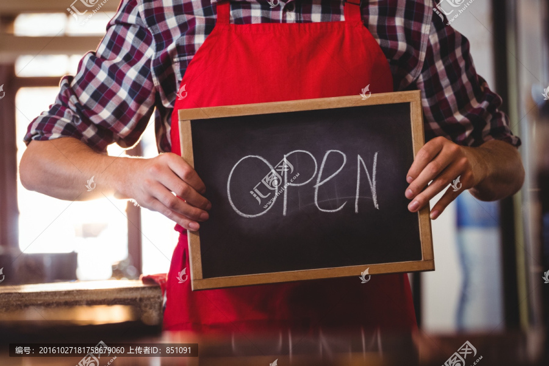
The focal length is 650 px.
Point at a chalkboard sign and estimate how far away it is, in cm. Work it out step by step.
Location: (307, 190)
Endpoints: (206, 197), (405, 180)
Size in pixels = sqrt((405 - 206)**2 + (197 - 180)**2) = 200 px
Physical size ~ 33.0 cm
Depth = focal length * physical size / size in pixels = 650 * 33.0 / 200 = 107.2 cm
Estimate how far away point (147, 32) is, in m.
1.237
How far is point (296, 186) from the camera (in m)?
1.075
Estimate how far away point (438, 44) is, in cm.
127.2
